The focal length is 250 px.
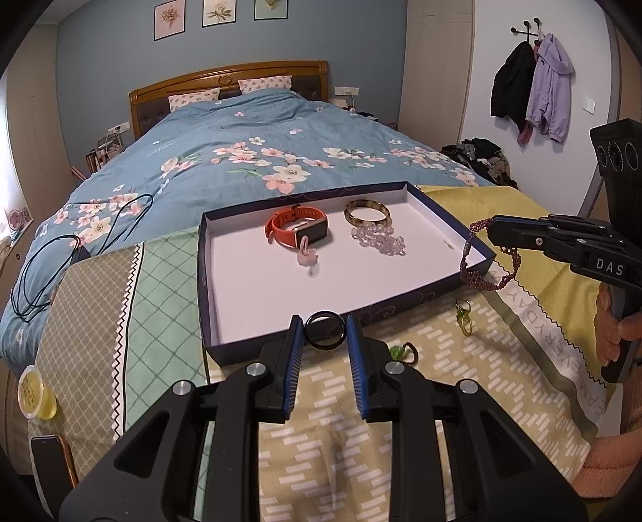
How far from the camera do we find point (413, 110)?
6.833 feet

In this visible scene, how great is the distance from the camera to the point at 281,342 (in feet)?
0.321

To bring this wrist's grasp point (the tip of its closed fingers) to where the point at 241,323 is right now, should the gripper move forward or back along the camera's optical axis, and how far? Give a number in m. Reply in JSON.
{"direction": "forward", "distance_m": 0.068}

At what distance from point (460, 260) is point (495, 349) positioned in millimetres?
125

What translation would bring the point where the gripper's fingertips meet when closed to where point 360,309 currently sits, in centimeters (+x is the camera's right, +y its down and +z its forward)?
(2.7, 0.3, 4.8)

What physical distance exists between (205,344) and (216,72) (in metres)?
2.270

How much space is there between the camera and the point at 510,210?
0.381 metres

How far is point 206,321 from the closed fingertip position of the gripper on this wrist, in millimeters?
98

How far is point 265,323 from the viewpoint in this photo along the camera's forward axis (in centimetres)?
20.0

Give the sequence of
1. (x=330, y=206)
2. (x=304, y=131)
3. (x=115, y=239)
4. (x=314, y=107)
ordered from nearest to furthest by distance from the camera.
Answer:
1. (x=330, y=206)
2. (x=115, y=239)
3. (x=304, y=131)
4. (x=314, y=107)

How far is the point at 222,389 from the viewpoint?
0.219 ft

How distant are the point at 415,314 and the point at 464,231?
140 millimetres

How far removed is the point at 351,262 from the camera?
260 mm

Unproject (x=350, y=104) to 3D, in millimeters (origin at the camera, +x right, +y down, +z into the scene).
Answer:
(268, -1548, 2124)

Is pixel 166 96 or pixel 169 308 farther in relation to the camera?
pixel 166 96

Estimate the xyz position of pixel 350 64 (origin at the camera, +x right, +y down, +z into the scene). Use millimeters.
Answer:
(262, -1866, 1833)

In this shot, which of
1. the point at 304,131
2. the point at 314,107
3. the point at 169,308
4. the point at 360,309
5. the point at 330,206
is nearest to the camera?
the point at 360,309

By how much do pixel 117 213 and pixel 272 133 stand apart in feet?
2.365

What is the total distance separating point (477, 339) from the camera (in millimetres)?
188

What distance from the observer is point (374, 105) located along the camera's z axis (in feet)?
7.197

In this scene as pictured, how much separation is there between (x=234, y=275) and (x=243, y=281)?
0.014 meters

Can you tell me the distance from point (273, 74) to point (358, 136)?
1.338m

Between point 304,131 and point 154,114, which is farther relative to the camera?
point 154,114

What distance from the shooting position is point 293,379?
8.2 cm

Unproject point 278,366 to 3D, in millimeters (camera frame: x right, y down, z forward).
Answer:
(-16, 39, 83)

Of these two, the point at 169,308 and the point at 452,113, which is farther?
the point at 452,113

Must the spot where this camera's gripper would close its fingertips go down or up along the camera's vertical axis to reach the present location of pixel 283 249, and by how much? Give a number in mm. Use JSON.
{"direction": "up", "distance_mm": 45}
